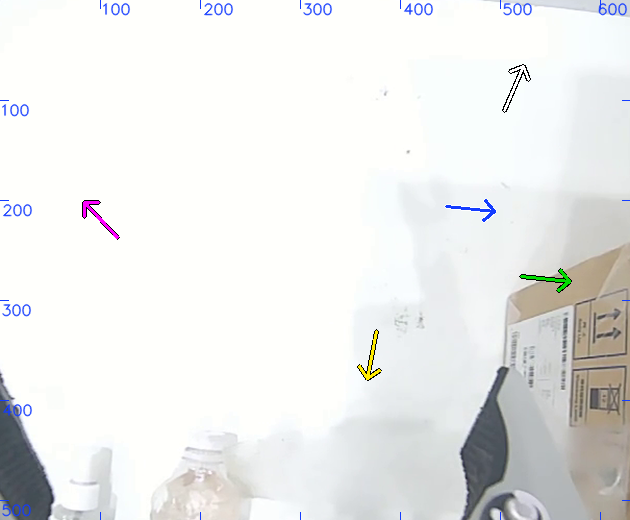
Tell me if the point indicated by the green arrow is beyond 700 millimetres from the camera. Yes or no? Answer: no
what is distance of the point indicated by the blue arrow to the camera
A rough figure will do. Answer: 436 millimetres
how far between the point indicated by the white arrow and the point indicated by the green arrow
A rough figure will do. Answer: 226 millimetres
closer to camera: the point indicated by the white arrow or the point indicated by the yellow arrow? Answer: the point indicated by the yellow arrow
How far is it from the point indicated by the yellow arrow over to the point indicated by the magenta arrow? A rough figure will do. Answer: 283 millimetres
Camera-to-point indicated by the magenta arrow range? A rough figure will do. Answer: 424 millimetres
